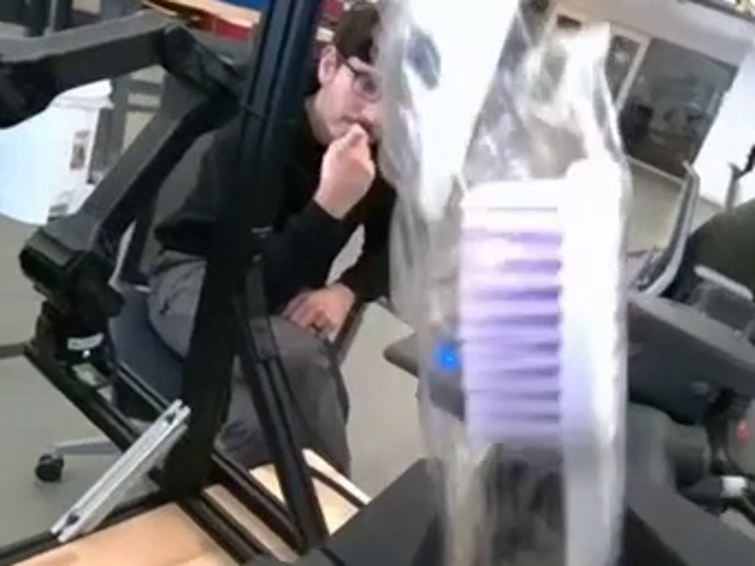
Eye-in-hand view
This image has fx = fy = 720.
fingertips to the toothbrush under 2 centimeters? Return JSON. Answer: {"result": false}
